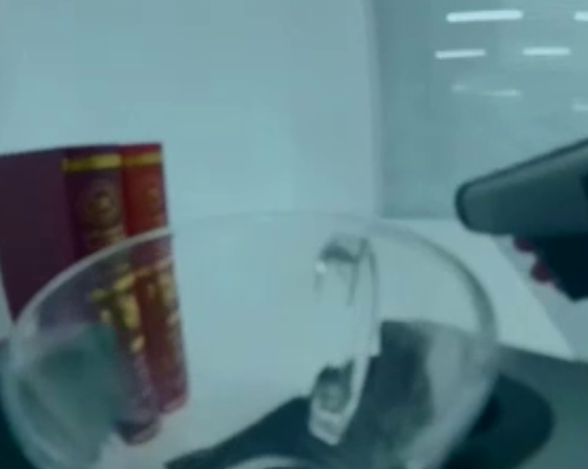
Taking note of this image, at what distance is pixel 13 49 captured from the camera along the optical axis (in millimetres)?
220

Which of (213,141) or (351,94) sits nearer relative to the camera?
(213,141)

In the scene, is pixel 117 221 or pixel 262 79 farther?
pixel 262 79

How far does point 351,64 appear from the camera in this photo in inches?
36.30

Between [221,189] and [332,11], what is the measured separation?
2.361 feet

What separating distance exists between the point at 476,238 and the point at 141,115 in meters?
0.812

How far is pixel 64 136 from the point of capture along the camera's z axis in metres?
0.306

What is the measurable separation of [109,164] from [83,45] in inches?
9.65

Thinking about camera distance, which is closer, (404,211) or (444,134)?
(444,134)

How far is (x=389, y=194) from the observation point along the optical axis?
3.332 feet

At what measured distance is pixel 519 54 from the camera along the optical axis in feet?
2.565

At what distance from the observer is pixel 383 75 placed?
0.909 meters

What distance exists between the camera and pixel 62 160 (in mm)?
170

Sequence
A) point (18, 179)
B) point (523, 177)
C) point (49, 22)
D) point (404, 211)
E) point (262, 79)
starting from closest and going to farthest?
point (523, 177), point (18, 179), point (49, 22), point (262, 79), point (404, 211)

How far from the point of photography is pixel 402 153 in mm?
967

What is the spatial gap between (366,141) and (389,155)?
0.285 feet

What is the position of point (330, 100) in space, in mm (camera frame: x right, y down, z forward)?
(125, -426, 974)

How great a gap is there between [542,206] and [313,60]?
3.269 feet

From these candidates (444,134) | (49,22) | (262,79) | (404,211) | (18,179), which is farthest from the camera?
(404,211)

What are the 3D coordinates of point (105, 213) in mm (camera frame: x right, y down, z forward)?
(-134, -11, 204)

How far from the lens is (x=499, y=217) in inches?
5.26

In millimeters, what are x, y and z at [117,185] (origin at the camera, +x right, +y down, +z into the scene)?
(-130, -33, 213)

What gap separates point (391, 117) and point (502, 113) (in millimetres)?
339
